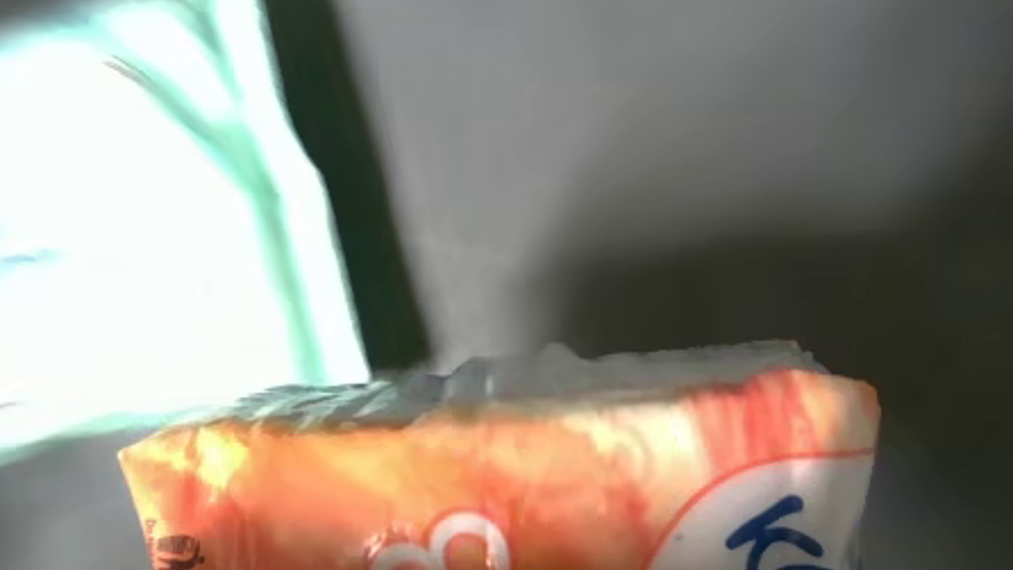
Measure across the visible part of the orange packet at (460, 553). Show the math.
Real size ≈ 6.5 cm
Endpoints: (152, 558), (854, 547)
Size in pixels = √((854 - 152)² + (558 - 547)²) = 702 px
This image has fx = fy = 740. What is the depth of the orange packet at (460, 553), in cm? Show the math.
Depth = focal length · real size / size in pixels = 740 · 6.5 / 702 = 6.9 cm
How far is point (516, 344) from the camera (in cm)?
14.8
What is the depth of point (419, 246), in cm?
14.5
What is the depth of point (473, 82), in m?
0.139
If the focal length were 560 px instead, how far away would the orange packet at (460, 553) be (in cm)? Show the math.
Depth = focal length · real size / size in pixels = 560 · 6.5 / 702 = 5.2 cm
